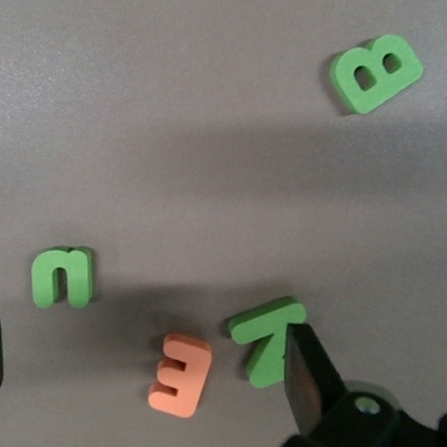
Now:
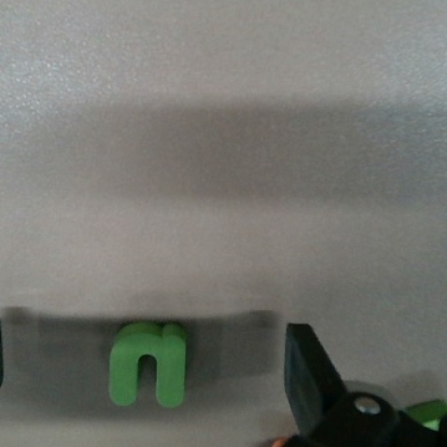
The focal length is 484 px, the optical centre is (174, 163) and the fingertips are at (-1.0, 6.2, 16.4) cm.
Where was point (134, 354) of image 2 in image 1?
[49, 267]
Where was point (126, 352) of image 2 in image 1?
[43, 266]
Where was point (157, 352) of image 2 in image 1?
[65, 264]
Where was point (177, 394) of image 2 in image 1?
[83, 295]
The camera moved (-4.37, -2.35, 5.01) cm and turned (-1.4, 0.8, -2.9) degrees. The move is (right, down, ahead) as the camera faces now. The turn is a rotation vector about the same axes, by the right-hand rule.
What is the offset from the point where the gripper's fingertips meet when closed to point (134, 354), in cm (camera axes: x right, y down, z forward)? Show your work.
Match in image 1: (49, 267)
Lens distortion: small
Without the rotation = (49, 267) rotated by (1.4, -0.8, 2.9) degrees = (38, 248)
Parallax in y = 248 - 354 = -106 px
Pixels from centre = 248 - 163 = 85 px
Depth = (focal length * move down - pixels from centre * move ahead) / parallax = (484 * (-2.35) - 85 * 5.01) / (-106) = (-1137.4 - 425.85) / (-106) = -1563.25 / (-106) = 14.7 cm
Right of the camera = (x - centre x) * depth / focal length = (134 - 174) * 14.7 / 484 = -1.2 cm
Down from the camera = (y - centre y) * depth / focal length = (354 - 163) * 14.7 / 484 = 5.8 cm
From the fingertips = (right, down, depth) - fingertips = (-1.2, 5.8, 14.7) - (-1.0, 6.2, 16.4) = (-0.2, -0.4, -1.7) cm
Would closing now pinch that exact spot? yes
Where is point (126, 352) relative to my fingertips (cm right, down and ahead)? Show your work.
Match in image 1: (43, 266)
Lens distortion: small
Without the rotation = (43, 266) rotated by (1.4, -0.8, 2.9) degrees = (32, 247)
Parallax in y = 247 - 352 = -105 px
Pixels from centre = 247 - 163 = 84 px
Depth = (focal length * move down - pixels from centre * move ahead) / parallax = (484 * (-2.35) - 84 * 5.01) / (-105) = (-1137.4 - 420.84) / (-105) = -1558.24 / (-105) = 14.8 cm
Right of the camera = (x - centre x) * depth / focal length = (126 - 174) * 14.8 / 484 = -1.5 cm
Down from the camera = (y - centre y) * depth / focal length = (352 - 163) * 14.8 / 484 = 5.8 cm
From the fingertips = (right, down, depth) - fingertips = (-1.5, 5.8, 14.8) - (-1.0, 6.2, 16.4) = (-0.5, -0.4, -1.6) cm
Would closing now pinch that exact spot? yes
